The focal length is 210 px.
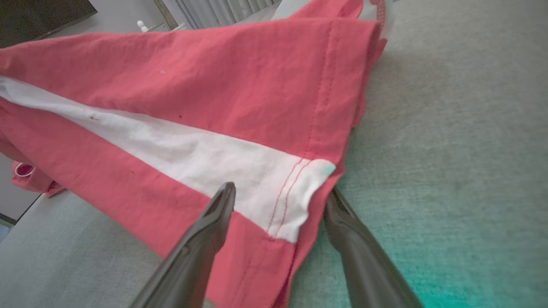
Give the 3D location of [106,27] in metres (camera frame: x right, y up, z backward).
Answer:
(-1.827, 1.563, -2.200)

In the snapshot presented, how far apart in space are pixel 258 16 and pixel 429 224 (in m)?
3.400

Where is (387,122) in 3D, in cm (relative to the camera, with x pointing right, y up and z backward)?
(6.8, 3.0, -12.7)

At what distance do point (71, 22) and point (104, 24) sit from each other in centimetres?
41.0

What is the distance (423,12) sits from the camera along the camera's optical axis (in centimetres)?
19.6

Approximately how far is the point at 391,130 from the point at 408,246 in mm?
67

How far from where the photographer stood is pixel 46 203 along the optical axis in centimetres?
31.9

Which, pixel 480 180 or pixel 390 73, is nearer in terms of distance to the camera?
pixel 480 180

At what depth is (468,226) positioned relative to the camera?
8.2cm

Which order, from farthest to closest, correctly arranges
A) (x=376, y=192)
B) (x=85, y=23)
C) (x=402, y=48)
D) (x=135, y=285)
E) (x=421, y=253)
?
(x=85, y=23), (x=402, y=48), (x=135, y=285), (x=376, y=192), (x=421, y=253)

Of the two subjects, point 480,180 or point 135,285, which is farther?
point 135,285

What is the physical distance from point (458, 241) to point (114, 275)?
8.32 inches

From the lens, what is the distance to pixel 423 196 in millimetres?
95

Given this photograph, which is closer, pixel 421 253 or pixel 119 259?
pixel 421 253

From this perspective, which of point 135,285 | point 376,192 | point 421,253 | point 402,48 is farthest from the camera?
point 402,48

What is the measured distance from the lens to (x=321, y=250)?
10.3cm

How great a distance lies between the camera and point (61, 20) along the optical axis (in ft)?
5.784

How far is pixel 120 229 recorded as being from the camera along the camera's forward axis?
18.0 centimetres

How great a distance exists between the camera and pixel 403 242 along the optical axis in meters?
0.088

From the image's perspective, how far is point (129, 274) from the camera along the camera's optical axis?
0.484 feet

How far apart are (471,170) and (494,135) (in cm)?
2.4

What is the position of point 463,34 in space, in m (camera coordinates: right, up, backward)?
(0.141, 0.102, -0.149)
